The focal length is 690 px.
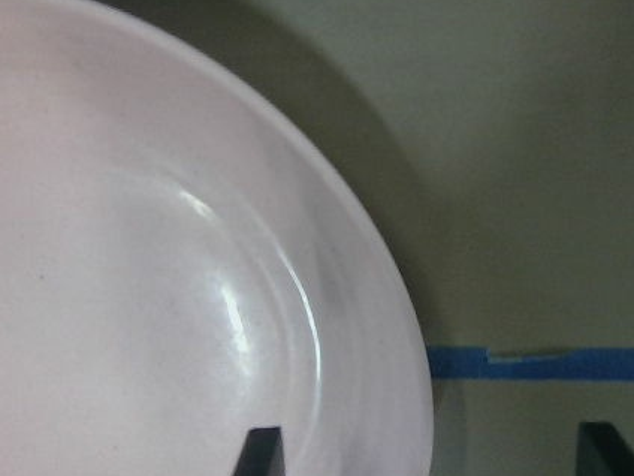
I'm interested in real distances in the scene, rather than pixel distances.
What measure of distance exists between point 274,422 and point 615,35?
0.135 meters

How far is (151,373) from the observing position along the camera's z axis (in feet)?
0.656

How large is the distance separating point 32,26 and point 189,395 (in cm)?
10.5

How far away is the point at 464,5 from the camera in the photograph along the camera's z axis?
151mm

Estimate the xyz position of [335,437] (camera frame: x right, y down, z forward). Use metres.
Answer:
(0.005, 0.055, 0.194)

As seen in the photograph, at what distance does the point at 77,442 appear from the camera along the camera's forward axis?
0.214 meters

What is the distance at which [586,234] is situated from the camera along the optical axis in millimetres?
165

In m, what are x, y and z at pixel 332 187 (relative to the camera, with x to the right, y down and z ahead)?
(0.004, -0.011, 0.156)

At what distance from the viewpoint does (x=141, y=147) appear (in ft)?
0.569

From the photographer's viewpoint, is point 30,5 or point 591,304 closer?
point 30,5

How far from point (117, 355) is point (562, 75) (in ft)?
0.457

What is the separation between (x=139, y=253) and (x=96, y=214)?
0.015m

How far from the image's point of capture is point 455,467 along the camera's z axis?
0.198m

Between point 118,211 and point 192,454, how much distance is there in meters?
0.076

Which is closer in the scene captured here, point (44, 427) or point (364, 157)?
point (364, 157)

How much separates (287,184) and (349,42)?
0.118 ft

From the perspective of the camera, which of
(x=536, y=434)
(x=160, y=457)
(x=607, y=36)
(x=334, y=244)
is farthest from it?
(x=160, y=457)

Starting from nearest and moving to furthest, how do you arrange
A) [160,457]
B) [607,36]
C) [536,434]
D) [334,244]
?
[607,36] < [334,244] < [536,434] < [160,457]

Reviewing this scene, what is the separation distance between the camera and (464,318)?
18.0cm

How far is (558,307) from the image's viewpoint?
0.173 m

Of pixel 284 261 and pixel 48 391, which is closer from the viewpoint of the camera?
pixel 284 261

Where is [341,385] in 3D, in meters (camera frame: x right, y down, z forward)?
(0.007, 0.039, 0.187)

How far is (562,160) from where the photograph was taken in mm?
160
